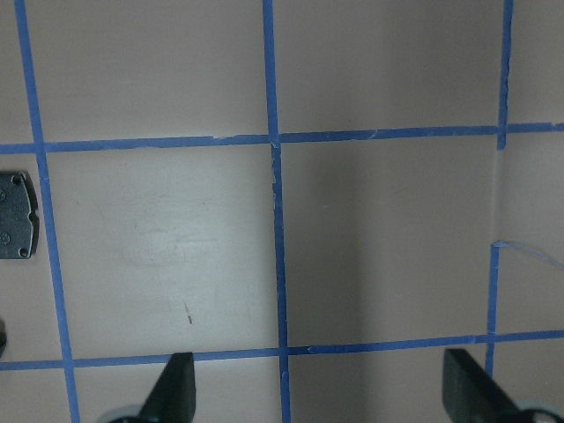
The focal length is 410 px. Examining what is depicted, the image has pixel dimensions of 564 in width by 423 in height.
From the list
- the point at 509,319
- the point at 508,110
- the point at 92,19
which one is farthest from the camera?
the point at 509,319

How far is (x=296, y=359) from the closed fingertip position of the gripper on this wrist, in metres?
0.33

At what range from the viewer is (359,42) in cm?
41.3

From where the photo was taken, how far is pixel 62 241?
434mm

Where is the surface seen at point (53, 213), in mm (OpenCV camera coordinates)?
(-242, 1, 428)

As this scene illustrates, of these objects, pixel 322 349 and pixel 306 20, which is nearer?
pixel 306 20

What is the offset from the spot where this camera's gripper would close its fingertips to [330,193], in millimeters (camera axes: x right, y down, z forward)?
(37, -79, 278)

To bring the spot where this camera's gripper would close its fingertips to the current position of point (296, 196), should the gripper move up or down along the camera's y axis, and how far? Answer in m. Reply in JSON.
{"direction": "up", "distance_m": 0.076}

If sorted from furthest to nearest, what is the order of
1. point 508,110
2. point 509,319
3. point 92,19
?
point 509,319 → point 508,110 → point 92,19

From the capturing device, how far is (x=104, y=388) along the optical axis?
1.523 ft

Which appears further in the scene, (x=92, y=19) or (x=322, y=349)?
(x=322, y=349)

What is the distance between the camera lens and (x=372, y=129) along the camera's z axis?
1.405 ft

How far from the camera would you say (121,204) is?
0.43 m

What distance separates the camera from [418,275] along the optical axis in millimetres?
458

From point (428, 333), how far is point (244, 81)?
34.6 centimetres

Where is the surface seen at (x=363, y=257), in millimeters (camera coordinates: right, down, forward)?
(87, 49, 452)

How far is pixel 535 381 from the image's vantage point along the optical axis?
0.49m

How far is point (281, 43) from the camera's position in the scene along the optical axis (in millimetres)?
410

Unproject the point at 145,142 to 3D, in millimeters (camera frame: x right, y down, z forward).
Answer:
(-142, -73, 420)

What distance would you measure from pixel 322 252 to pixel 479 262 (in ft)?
0.59

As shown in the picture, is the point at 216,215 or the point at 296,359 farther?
the point at 296,359

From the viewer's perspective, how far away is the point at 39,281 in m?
0.44

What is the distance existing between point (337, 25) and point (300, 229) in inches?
8.32

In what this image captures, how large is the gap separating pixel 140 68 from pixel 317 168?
20.5 cm

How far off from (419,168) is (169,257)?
28.5 centimetres

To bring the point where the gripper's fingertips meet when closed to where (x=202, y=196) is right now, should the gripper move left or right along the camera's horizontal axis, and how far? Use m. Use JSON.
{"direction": "left", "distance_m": 0.099}

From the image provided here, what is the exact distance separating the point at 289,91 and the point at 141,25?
0.16 m
